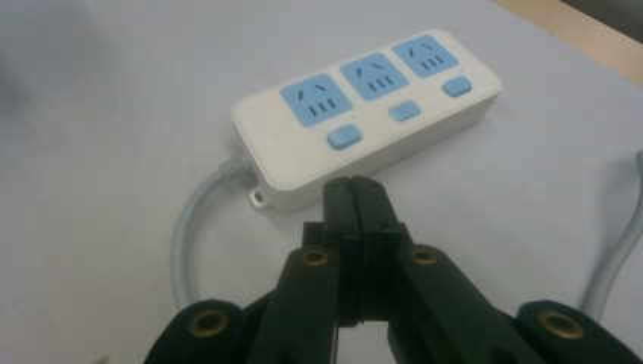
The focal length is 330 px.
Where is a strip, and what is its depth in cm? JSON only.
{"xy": [364, 114], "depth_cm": 19.5}
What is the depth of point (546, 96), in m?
0.249
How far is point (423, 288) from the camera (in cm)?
6.2
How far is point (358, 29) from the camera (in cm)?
27.8
